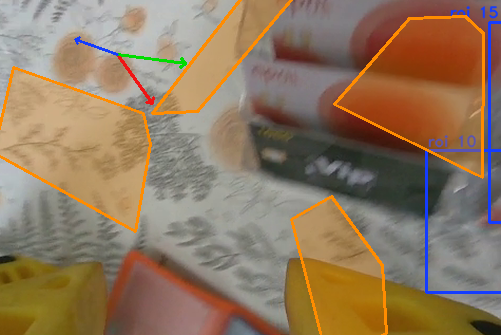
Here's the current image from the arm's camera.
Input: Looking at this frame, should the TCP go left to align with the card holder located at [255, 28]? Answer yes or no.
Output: no
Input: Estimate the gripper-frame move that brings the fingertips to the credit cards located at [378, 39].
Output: right 2.7 in, up 1.4 in, forward 3.1 in
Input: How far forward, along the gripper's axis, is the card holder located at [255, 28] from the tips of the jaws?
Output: 4.1 in
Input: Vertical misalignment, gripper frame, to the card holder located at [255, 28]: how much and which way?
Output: up 1.4 in
